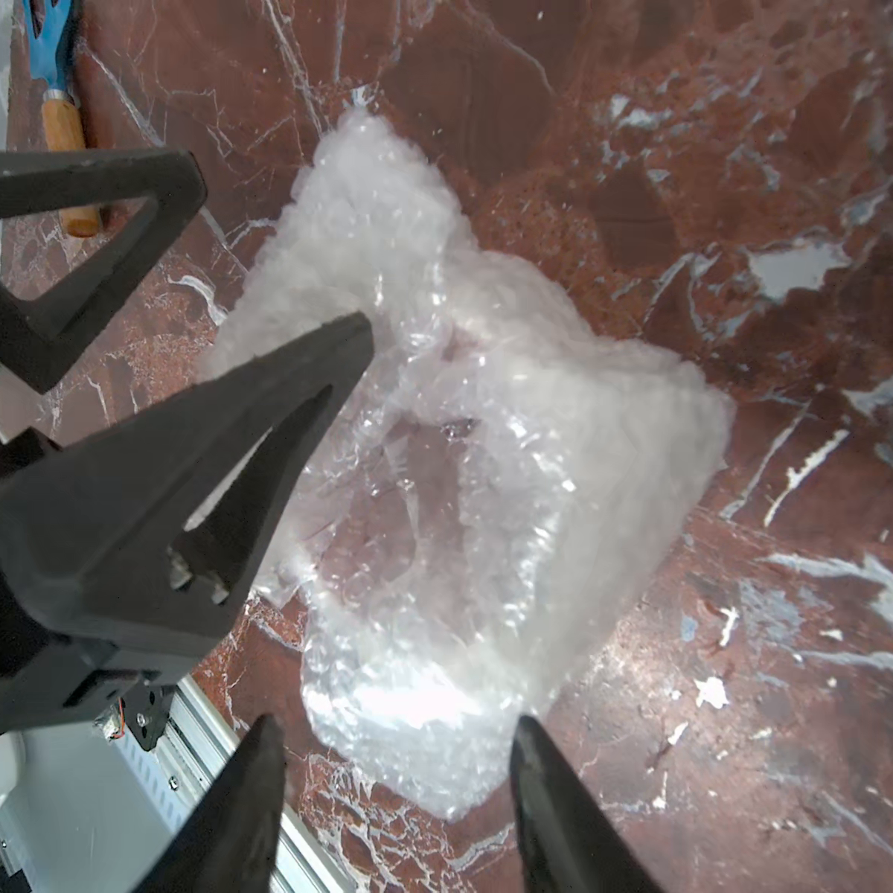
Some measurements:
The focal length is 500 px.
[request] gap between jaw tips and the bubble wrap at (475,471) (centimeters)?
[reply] 5.1 cm.
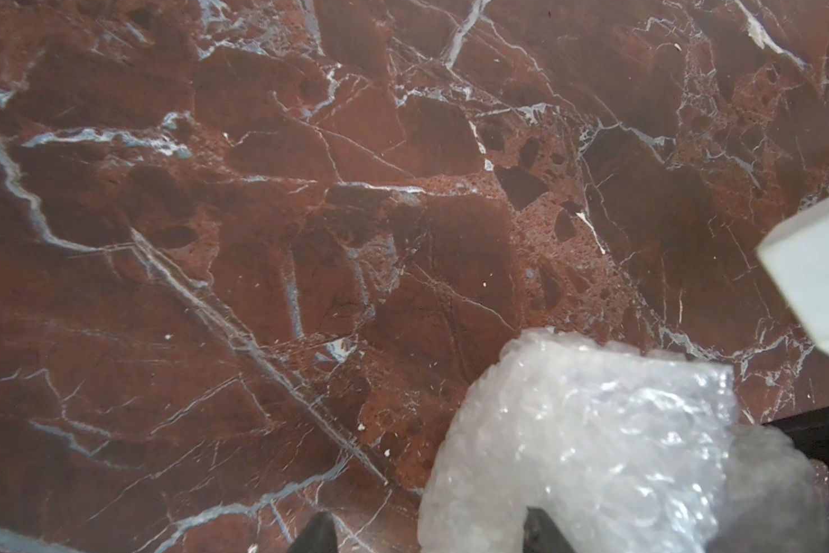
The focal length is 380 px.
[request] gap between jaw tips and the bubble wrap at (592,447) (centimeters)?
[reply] 4.8 cm.
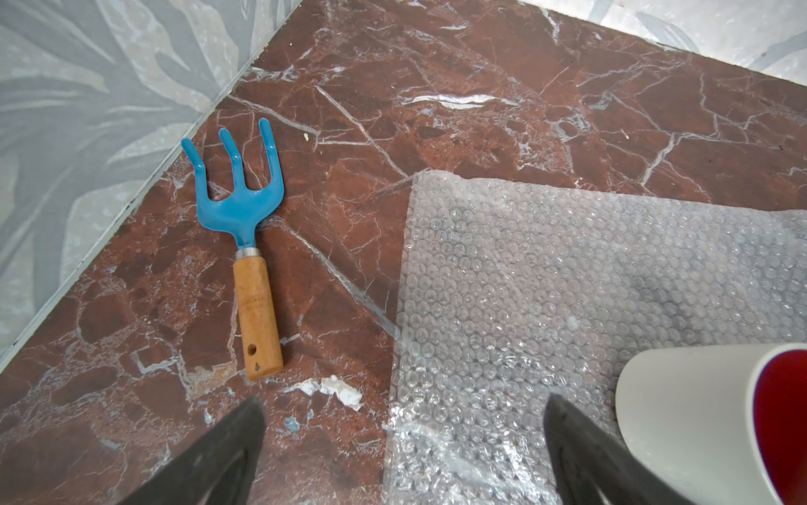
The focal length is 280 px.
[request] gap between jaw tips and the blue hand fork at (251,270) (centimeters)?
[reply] 15.8 cm.
